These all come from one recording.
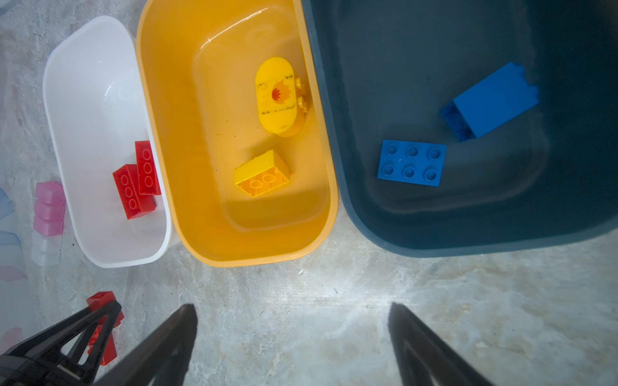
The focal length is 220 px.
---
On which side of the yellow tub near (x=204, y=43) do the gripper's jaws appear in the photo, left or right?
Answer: right
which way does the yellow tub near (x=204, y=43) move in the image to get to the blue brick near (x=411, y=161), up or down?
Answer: down
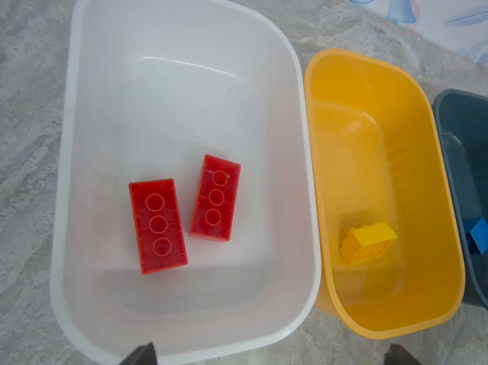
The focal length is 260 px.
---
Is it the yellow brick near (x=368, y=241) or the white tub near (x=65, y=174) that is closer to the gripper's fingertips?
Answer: white tub
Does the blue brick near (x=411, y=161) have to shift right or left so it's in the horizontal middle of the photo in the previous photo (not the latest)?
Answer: left
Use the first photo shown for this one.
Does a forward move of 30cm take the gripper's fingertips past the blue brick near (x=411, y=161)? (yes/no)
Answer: Yes.
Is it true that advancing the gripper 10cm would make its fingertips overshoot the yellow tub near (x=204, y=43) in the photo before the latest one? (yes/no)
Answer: No.
